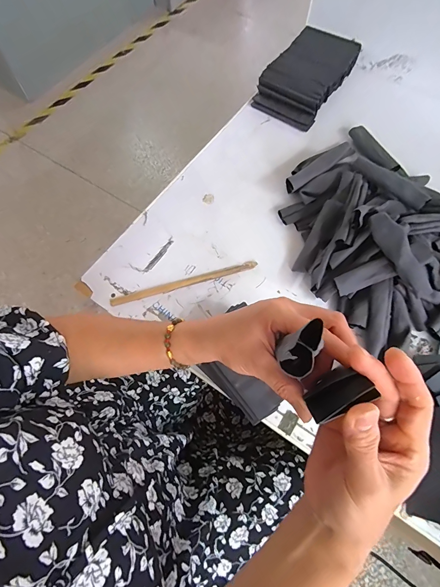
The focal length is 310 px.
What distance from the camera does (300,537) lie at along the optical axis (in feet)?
0.821

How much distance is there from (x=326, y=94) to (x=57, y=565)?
3.003 feet

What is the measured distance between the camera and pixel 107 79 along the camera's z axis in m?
2.132

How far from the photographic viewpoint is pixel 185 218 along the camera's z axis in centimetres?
63.5

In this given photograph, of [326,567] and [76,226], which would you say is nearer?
[326,567]

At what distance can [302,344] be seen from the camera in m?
0.175

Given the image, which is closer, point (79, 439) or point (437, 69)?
point (79, 439)

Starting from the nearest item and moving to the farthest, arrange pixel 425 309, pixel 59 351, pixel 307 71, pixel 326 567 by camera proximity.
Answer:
pixel 326 567 < pixel 59 351 < pixel 425 309 < pixel 307 71

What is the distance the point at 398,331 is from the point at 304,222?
0.257 meters

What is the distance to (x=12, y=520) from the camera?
0.198m

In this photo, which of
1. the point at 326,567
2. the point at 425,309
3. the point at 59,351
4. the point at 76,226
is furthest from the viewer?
the point at 76,226

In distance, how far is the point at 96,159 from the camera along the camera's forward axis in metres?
1.712

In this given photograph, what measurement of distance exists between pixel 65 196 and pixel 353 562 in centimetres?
181.5

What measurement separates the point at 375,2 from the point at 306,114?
0.340 metres

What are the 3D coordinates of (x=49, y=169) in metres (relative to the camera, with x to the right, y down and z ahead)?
(-0.945, -0.687, 1.743)

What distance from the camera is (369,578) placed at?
1019mm

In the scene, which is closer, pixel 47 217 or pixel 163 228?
pixel 163 228

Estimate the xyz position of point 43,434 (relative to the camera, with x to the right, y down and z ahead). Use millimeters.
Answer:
(-142, 113, 253)

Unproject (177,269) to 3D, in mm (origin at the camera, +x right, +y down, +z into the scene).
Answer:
(-79, -44, 585)

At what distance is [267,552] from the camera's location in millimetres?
273

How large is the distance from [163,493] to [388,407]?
0.303m

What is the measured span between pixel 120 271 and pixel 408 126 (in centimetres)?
82.6

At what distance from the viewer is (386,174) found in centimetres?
58.8
